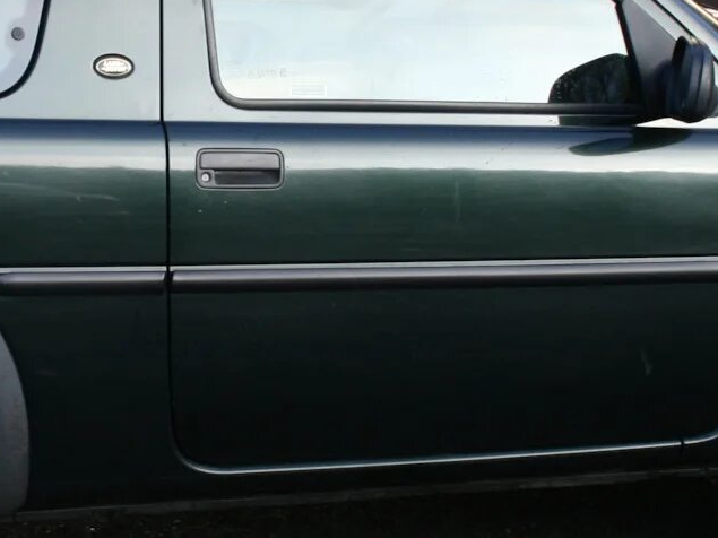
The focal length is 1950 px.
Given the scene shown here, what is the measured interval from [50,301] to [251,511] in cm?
134

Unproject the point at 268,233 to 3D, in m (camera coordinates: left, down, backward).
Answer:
(0.17, -0.07, -3.68)

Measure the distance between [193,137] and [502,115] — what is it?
66cm

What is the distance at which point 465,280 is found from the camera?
12.6ft

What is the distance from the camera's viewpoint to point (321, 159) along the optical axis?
12.2 feet

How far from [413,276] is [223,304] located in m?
0.38

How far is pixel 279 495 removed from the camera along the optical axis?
393cm

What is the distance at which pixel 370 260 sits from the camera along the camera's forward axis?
377 cm

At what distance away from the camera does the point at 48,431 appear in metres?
3.66

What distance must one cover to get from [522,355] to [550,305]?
11 centimetres

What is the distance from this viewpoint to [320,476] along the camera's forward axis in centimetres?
391

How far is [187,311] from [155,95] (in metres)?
0.41

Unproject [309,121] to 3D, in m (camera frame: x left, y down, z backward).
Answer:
(0.10, -0.28, -3.73)

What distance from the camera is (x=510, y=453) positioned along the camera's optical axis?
13.3 feet

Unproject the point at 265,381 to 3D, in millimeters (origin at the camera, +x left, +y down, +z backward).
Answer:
(182, 216, -3772)

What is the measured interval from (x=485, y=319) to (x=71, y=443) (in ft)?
2.79

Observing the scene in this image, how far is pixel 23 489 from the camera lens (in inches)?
145

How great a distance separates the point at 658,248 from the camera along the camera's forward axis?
13.0 feet
